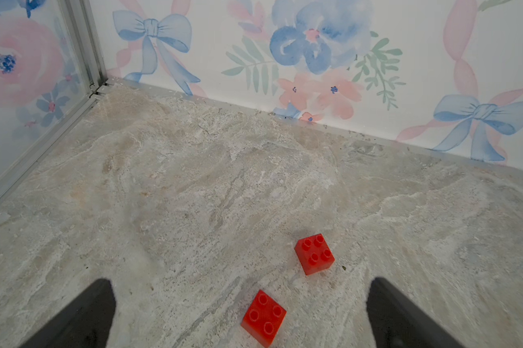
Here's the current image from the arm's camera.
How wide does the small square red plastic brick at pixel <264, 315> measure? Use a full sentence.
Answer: The breadth of the small square red plastic brick at pixel <264, 315> is about 0.032 m.
